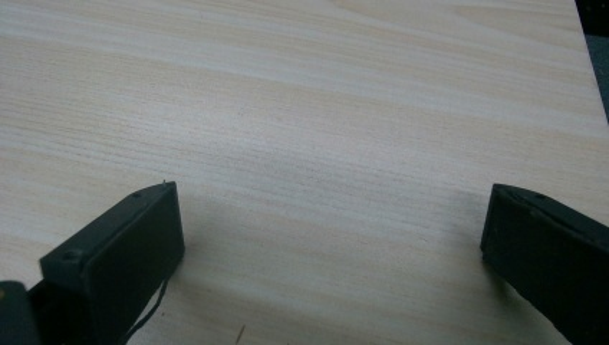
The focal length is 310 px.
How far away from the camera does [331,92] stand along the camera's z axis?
13.2cm

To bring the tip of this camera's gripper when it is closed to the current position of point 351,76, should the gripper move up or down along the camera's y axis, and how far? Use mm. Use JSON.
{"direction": "up", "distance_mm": 50}

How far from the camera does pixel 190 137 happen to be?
0.395 ft

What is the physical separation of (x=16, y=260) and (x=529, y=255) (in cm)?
14.6

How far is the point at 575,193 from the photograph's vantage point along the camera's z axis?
11.2cm

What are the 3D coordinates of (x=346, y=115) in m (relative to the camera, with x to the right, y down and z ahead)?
(0.018, -0.023, 0.126)

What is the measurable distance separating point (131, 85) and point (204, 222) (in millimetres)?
72

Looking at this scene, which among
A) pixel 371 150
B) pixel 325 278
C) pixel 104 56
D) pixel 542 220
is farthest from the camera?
pixel 104 56

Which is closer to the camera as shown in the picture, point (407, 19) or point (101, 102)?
point (101, 102)

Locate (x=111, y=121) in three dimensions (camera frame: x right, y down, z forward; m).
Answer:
(-0.076, -0.021, 0.123)

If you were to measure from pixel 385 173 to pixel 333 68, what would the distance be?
5.4 cm

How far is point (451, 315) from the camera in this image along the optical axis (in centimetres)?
9.3

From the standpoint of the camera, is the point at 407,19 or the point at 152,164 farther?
the point at 407,19

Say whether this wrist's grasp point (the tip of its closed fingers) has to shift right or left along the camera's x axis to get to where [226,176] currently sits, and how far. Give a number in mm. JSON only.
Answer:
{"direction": "left", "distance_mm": 37}

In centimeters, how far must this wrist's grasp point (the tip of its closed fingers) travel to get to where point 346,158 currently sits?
1.6

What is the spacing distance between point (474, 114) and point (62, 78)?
0.175 meters

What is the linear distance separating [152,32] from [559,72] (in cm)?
18.8

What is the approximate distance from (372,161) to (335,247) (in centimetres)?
3.6

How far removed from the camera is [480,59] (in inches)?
5.60

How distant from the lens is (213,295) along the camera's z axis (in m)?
0.095

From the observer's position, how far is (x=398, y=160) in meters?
0.117

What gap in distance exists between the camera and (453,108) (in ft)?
0.423

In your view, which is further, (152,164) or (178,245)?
(152,164)

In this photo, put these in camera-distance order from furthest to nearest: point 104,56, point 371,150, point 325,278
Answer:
point 104,56
point 371,150
point 325,278

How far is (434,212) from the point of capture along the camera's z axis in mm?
108

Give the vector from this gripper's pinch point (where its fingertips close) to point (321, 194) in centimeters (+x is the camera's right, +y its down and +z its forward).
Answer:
(-0.3, -0.1, -0.2)

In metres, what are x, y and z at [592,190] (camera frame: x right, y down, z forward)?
(0.106, 0.006, 0.113)
